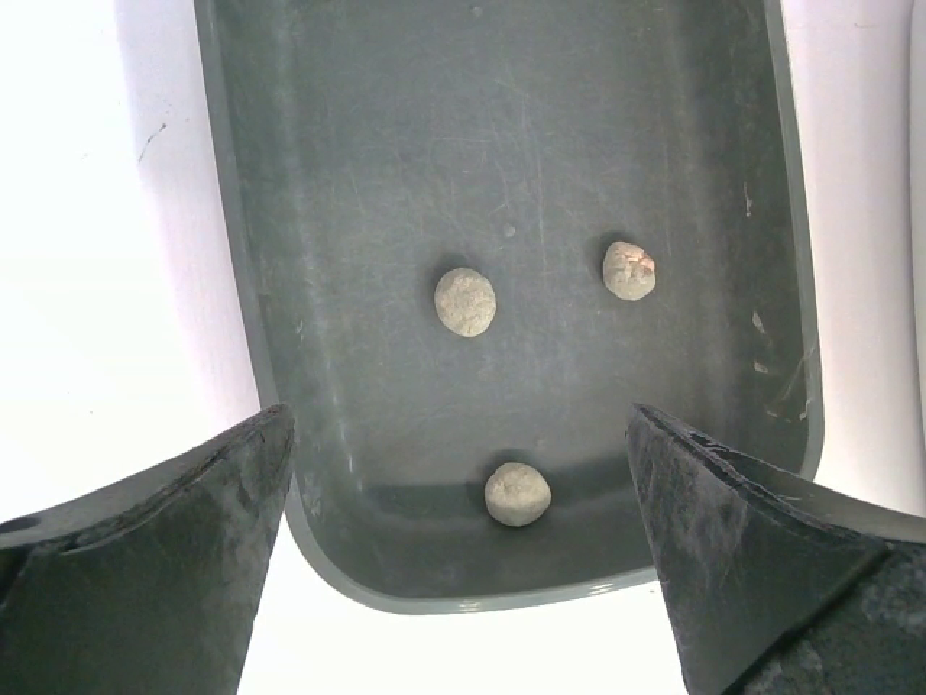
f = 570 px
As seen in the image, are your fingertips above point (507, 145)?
no
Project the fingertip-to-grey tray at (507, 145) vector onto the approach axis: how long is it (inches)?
7.8 in
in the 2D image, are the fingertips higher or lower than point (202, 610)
higher
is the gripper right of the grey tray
no
